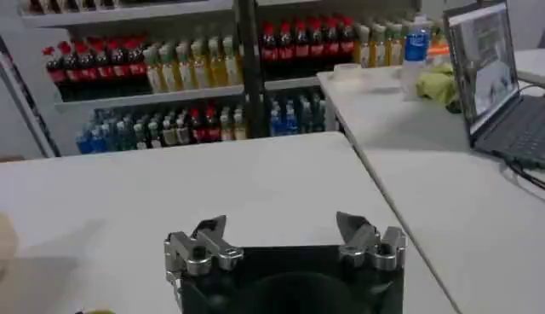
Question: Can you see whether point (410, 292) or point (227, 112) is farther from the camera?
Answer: point (227, 112)

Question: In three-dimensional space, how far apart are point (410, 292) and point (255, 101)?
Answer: 1.10 meters

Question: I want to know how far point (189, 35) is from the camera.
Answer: 1.51 meters

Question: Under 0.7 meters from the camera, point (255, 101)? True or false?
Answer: false

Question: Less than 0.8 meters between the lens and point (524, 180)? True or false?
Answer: true

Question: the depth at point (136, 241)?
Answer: 0.39 meters

